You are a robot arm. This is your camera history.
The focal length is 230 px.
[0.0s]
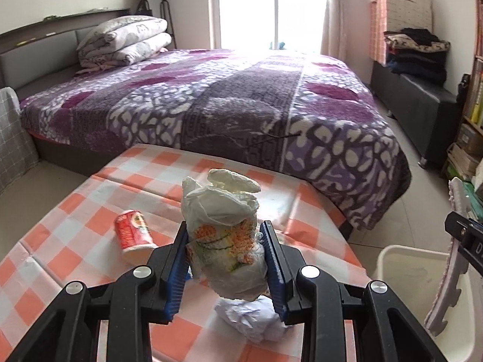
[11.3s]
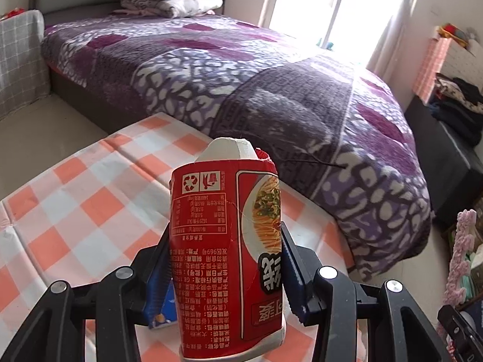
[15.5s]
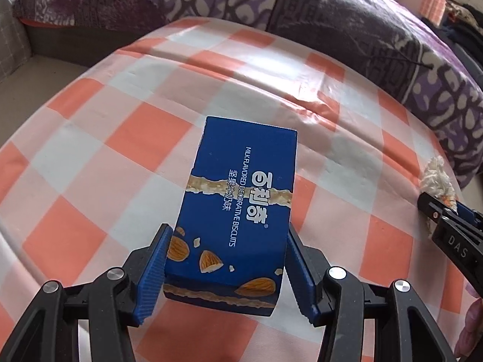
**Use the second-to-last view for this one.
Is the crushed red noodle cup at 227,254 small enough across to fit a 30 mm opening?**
No

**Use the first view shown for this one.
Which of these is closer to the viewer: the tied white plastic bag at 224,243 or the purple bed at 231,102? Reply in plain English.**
Measured from the camera, the closer of the tied white plastic bag at 224,243 and the purple bed at 231,102 is the tied white plastic bag.

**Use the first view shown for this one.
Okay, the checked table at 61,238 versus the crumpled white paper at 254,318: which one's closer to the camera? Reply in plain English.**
Between the checked table at 61,238 and the crumpled white paper at 254,318, the lens is nearest to the crumpled white paper.

